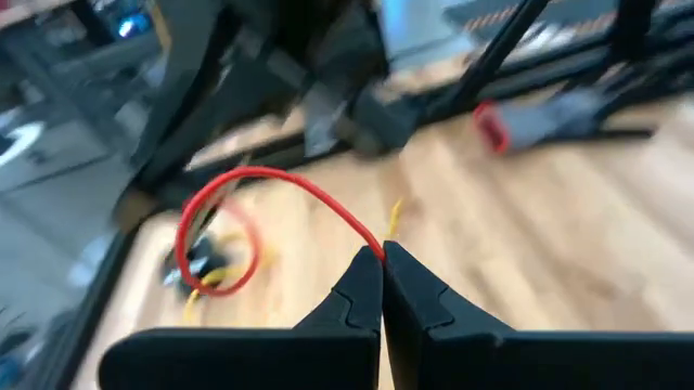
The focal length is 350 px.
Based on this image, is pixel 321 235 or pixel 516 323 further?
pixel 321 235

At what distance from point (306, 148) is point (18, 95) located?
10.199ft

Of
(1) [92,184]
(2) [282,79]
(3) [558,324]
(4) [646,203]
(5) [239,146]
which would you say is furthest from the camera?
(1) [92,184]

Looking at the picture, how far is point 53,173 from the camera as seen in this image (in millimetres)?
2591

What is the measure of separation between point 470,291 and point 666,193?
205mm

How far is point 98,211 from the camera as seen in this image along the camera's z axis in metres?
2.027

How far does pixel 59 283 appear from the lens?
5.463 ft

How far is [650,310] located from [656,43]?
1.211 ft

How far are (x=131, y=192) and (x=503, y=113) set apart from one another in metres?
0.379

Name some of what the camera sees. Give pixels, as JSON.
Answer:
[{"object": "red cord", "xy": [279, 173]}]

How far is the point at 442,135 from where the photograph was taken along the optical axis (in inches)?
18.28

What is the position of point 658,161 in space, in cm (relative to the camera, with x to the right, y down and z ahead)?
(30.5, -3.6, 34.3)

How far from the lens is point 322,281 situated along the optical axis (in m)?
0.358

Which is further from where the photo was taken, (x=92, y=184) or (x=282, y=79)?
(x=92, y=184)

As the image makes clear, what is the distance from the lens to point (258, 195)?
0.489 meters

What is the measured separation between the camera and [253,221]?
453mm

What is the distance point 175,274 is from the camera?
376mm

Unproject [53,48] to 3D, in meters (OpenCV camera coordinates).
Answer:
(-1.563, -0.793, 1.834)
